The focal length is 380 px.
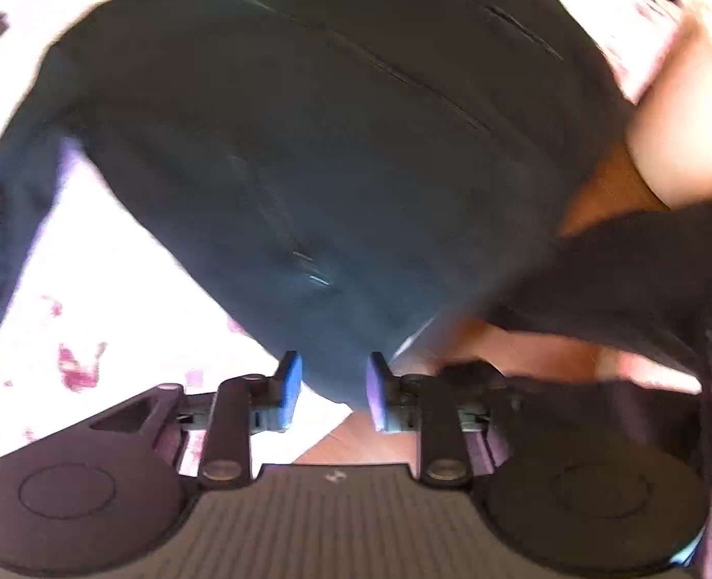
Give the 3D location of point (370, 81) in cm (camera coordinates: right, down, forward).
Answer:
(1.3, -15.9, 26.5)

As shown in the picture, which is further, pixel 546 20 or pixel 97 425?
pixel 546 20

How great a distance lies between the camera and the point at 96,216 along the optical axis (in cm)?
24.7

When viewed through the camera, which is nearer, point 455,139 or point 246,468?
point 246,468

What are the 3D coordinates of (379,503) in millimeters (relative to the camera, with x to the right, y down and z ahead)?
(4, 35, 55)

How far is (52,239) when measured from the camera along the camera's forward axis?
0.784 feet

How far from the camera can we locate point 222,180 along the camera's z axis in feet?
0.842

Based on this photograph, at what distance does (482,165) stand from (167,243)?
0.240m

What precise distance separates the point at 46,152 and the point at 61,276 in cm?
13.5

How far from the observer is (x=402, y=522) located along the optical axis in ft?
0.169

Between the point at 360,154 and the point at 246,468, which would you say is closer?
the point at 246,468

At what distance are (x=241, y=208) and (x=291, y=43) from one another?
0.490 ft

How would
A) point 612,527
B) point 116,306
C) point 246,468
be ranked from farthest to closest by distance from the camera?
point 116,306
point 246,468
point 612,527

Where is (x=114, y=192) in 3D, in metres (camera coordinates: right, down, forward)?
(-0.188, -0.075, 0.252)

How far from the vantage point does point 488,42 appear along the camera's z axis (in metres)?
0.283

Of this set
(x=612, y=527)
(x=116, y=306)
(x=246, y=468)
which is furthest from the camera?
(x=116, y=306)

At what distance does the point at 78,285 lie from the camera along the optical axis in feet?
0.781

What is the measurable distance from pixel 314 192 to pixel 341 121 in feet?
0.190

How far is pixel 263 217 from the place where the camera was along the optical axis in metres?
0.261

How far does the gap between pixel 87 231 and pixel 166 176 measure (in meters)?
0.079

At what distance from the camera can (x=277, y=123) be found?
0.263 metres

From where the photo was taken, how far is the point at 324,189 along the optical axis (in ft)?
0.869
